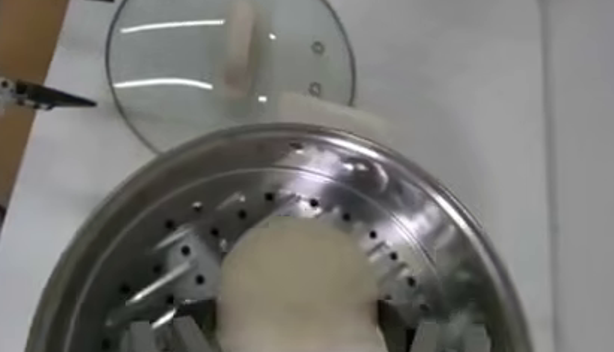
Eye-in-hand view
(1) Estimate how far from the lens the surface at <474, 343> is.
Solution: The depth is 170 millimeters.
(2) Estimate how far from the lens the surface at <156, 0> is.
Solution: The depth is 546 millimeters.
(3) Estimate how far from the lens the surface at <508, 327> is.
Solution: The depth is 297 millimeters.
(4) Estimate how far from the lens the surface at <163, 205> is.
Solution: The depth is 315 millimeters.
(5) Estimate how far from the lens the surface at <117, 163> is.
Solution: The depth is 487 millimeters.
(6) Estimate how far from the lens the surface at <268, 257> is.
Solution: The depth is 239 millimeters.
